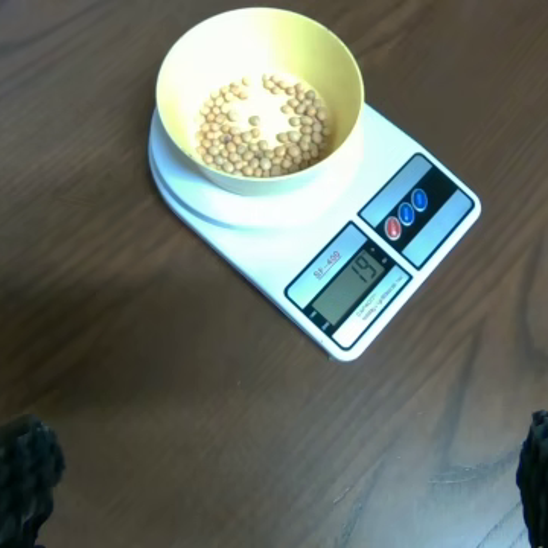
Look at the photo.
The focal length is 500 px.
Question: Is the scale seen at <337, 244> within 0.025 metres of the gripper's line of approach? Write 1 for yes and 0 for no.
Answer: 0

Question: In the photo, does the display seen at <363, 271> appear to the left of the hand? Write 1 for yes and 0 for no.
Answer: 0

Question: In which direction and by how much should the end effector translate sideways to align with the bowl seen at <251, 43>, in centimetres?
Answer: Roughly 2.7 centimetres left.

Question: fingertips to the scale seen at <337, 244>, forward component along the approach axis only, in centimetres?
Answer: It's 22.5 centimetres.

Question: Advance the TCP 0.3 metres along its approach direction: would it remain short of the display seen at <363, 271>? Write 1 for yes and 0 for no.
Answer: 0

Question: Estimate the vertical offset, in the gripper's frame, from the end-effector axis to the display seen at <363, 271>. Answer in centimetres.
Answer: Go 6.6 centimetres down.

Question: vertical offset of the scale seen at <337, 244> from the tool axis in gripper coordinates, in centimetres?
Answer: Move 5.1 centimetres down.

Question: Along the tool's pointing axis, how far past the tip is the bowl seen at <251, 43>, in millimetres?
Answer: Around 279 millimetres to go.

